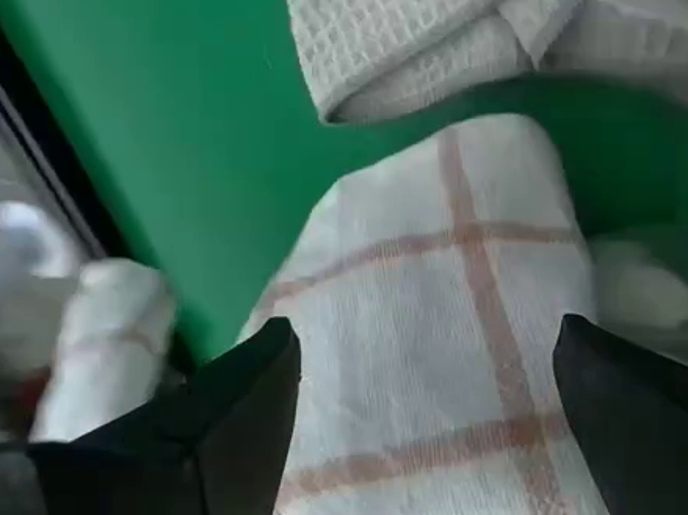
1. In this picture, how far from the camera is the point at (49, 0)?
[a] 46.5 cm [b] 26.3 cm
[b] 26.3 cm
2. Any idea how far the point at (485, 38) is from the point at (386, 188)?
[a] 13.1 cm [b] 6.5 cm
[b] 6.5 cm
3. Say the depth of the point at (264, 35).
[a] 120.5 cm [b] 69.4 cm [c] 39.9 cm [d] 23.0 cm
[d] 23.0 cm
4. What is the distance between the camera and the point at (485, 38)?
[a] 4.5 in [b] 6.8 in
[b] 6.8 in
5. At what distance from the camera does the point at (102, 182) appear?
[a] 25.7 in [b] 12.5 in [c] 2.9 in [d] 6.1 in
[b] 12.5 in
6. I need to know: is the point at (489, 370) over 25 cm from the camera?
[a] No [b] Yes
[a] No
